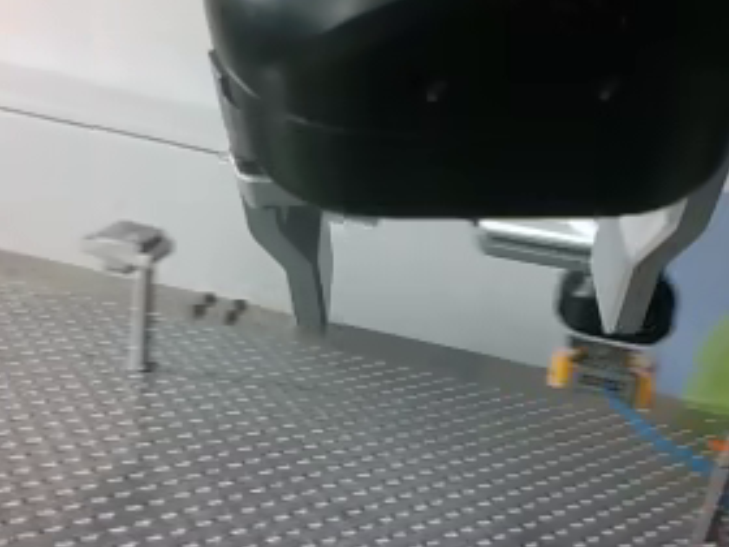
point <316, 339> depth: 0.695 m
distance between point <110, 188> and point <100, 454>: 0.784 m
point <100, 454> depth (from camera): 0.494 m
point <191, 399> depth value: 0.570 m
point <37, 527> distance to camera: 0.427 m
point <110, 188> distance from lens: 1.209 m
